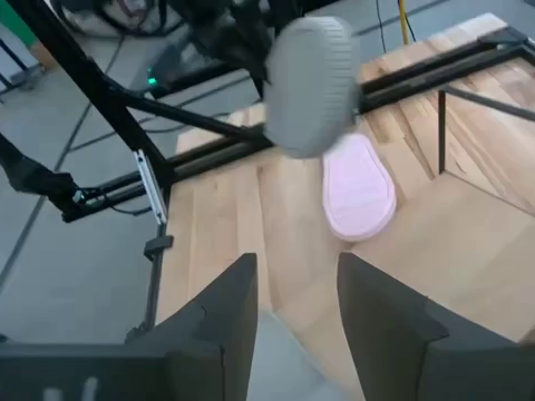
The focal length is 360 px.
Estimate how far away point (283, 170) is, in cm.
70.1
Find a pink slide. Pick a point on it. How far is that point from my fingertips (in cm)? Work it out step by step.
Where the fingertips would meet: pixel (303, 265), depth ≈ 10.9 cm
Pink slide: pixel (358, 187), depth ≈ 51.6 cm
Forward = object depth − fingertip depth = 51.6 − 10.9 = 40.7 cm
Right of the fingertips ≈ 11.8 cm
Down from the fingertips ≈ -4.2 cm
Straight-line distance = √(forward² + right² + down²) = √(40.7² + 11.8² + (-4.2)²) = 42.6 cm
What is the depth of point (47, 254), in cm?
237.8
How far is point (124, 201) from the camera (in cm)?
83.3
